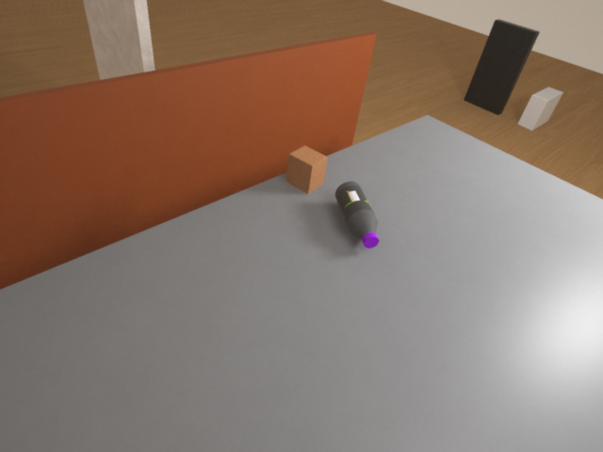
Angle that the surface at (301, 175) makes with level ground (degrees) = 90
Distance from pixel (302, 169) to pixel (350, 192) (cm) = 12.3
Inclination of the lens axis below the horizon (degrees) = 41
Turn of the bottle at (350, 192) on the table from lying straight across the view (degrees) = 79
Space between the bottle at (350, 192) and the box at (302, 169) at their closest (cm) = 5.9
